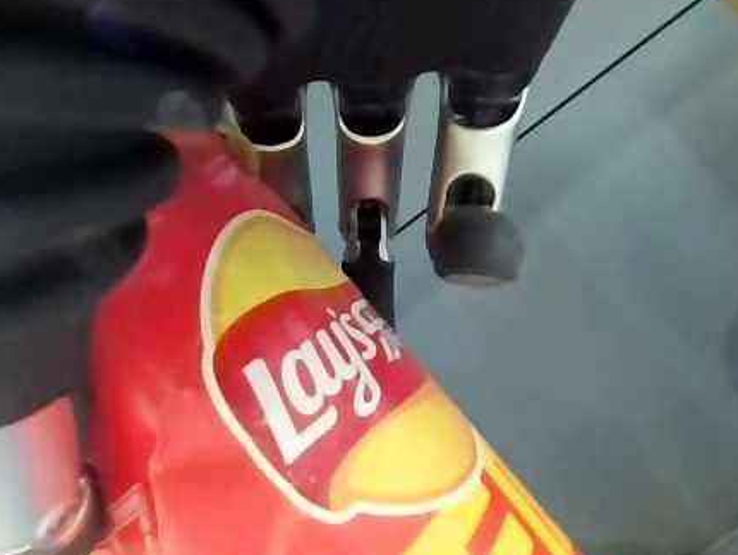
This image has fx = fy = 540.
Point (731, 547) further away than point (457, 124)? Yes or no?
Yes.
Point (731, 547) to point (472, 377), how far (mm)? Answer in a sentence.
The distance is about 127 millimetres.
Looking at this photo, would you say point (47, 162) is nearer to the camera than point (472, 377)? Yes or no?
Yes.
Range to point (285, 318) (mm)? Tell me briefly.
Somewhere near 88 millimetres.
